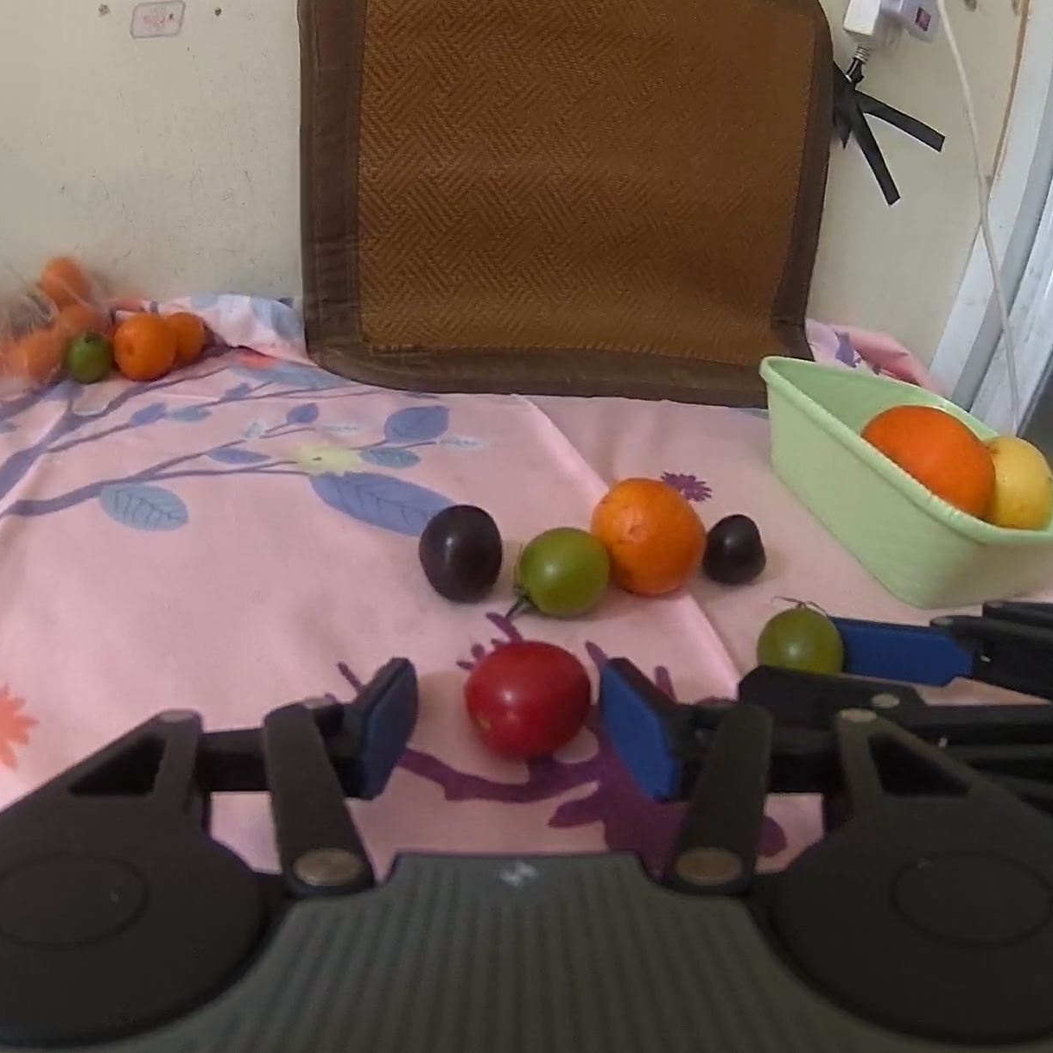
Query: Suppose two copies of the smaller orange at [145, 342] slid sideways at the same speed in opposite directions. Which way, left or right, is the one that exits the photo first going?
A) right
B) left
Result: B
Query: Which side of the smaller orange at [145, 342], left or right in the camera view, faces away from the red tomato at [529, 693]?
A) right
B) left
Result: B
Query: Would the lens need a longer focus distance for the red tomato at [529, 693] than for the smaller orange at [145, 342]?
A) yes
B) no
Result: B
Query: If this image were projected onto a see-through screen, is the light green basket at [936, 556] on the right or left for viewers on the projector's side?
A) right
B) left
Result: A
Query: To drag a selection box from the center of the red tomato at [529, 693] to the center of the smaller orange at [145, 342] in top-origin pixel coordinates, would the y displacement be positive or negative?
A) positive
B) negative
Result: B
